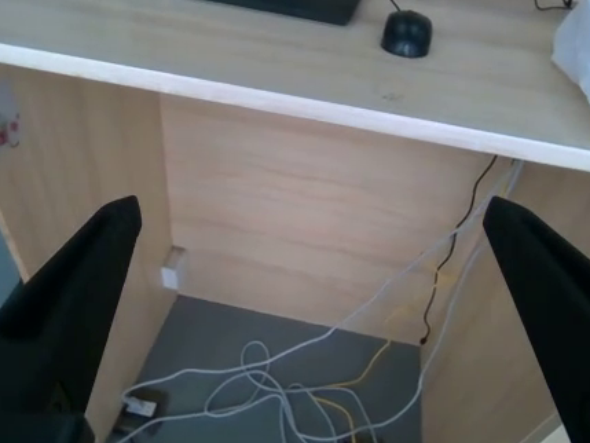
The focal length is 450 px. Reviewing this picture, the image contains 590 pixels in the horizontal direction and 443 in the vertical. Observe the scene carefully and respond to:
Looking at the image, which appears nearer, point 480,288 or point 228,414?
point 480,288

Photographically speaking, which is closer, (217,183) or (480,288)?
(480,288)

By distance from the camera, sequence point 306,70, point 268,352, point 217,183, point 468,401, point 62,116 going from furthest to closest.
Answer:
point 268,352 → point 217,183 → point 468,401 → point 62,116 → point 306,70

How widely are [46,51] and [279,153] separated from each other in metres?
0.581

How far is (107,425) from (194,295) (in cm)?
39.8

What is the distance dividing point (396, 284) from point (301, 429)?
0.417 meters

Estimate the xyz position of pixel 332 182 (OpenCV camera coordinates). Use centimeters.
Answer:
(8.1, -8.0, 95.9)

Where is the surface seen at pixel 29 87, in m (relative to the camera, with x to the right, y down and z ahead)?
(-0.319, -0.161, 0.543)

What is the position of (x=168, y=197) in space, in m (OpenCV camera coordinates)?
(-0.290, -0.053, 1.051)

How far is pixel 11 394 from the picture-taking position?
0.228ft

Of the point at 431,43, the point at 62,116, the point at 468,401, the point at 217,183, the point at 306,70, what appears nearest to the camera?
the point at 306,70

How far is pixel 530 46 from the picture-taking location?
52.1cm

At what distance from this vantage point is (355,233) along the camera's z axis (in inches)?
40.84

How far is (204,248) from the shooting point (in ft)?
3.768

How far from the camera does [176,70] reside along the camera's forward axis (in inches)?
14.94

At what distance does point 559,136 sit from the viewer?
14.44 inches

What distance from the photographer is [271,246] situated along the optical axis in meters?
1.108

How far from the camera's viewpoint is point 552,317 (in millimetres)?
103

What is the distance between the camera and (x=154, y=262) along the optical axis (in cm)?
105.5

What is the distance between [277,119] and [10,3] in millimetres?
499

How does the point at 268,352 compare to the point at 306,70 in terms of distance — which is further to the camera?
the point at 268,352

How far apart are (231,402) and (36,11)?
0.924 meters

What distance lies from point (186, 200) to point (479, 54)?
729 mm
